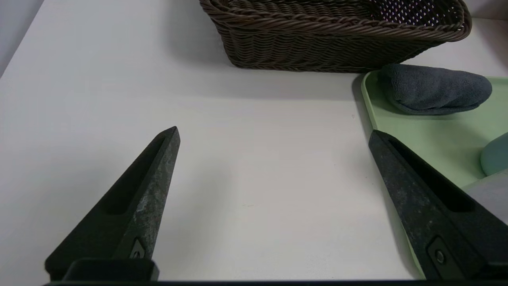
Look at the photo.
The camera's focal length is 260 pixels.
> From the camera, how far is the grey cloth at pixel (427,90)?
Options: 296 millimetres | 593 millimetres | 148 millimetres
296 millimetres
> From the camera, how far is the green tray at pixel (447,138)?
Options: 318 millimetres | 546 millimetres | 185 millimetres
318 millimetres
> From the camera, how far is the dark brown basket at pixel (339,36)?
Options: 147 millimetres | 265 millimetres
265 millimetres
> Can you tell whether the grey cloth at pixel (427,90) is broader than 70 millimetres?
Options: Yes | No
No
